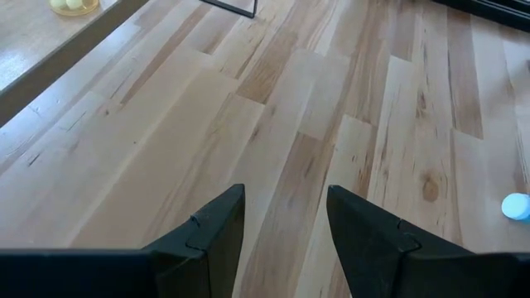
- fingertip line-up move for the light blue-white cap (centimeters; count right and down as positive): 24.1, 8.5
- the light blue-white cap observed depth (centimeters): 26.8
